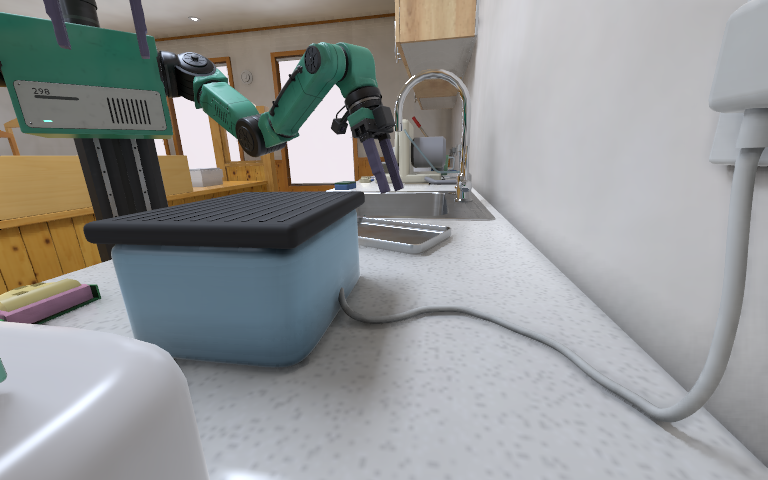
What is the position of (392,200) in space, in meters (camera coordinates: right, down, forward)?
(0.033, -0.151, 1.171)

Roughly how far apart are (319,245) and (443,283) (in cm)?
16.4

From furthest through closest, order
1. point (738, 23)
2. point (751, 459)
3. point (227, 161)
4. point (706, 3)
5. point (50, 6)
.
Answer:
1. point (227, 161)
2. point (50, 6)
3. point (706, 3)
4. point (751, 459)
5. point (738, 23)

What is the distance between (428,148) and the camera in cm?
147.6

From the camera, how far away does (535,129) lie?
0.47 metres

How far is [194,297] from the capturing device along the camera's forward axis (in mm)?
198

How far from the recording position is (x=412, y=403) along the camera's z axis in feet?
0.57

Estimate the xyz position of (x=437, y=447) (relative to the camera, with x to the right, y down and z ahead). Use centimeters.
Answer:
(2.6, 10.0, 14.8)

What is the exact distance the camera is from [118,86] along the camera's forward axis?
2.166 ft

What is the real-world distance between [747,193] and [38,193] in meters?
2.06

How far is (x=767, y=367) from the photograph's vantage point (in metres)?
0.14

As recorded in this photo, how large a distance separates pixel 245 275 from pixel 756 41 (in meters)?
0.25

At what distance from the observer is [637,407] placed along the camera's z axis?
168mm

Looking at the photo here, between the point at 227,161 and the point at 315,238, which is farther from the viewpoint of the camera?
the point at 227,161

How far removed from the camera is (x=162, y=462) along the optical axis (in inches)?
2.12

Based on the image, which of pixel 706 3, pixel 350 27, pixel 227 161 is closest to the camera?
pixel 706 3

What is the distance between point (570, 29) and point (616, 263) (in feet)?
0.91

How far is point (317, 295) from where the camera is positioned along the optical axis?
22.3 cm

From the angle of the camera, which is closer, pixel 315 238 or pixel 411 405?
pixel 411 405

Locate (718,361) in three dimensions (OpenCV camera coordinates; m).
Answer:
(0.143, 0.052, 0.130)

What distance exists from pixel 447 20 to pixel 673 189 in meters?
1.33

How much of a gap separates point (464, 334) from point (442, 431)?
93 mm

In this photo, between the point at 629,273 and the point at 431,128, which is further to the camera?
the point at 431,128
